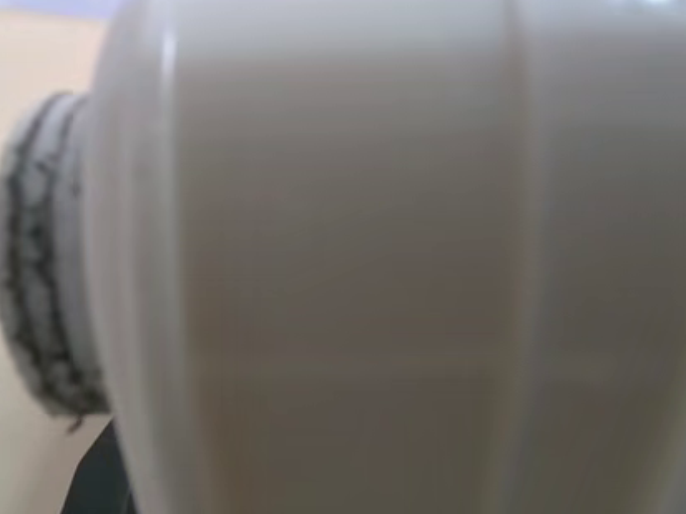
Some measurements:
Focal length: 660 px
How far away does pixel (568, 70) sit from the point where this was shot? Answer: 2.3 inches
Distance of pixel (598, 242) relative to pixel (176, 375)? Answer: 1.5 inches
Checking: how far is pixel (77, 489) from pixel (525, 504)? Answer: 1.8 inches
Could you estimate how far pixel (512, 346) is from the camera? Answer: 2.3 inches
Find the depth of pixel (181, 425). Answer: 2.2 inches
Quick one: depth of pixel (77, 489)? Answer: 2.7 inches
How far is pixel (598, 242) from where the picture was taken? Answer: 2.3 inches
